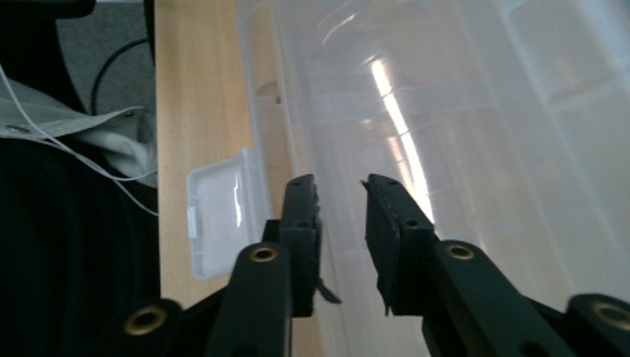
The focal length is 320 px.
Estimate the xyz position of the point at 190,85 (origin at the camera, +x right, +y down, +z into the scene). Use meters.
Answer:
(-0.119, -0.090, 0.310)

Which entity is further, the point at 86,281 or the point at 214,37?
the point at 214,37

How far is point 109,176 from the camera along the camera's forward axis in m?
0.295

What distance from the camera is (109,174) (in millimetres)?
296

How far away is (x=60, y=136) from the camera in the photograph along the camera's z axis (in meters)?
0.298

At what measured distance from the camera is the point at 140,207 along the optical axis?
0.308m

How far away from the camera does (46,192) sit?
9.11 inches

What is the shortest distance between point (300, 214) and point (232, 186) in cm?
13.0

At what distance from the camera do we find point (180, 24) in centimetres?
33.5

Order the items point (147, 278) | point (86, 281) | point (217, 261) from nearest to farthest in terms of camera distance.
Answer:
point (217, 261)
point (86, 281)
point (147, 278)

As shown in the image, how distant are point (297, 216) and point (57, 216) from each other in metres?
0.234

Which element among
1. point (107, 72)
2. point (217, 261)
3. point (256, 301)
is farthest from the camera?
point (107, 72)

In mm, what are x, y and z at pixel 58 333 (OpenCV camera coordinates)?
(-164, 100, 205)

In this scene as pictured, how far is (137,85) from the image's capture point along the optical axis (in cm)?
103.4

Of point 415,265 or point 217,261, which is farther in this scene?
point 217,261

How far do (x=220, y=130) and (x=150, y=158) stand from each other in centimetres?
8.8

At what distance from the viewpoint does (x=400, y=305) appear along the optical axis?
0.077m

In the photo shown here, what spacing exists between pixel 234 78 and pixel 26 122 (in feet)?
0.582

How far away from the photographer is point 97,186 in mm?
277

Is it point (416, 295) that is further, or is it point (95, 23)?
point (95, 23)

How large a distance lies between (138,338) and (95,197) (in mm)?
267

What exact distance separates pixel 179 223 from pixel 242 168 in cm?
11.3

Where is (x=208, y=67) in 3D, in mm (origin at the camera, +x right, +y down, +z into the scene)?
(-105, -110, 320)
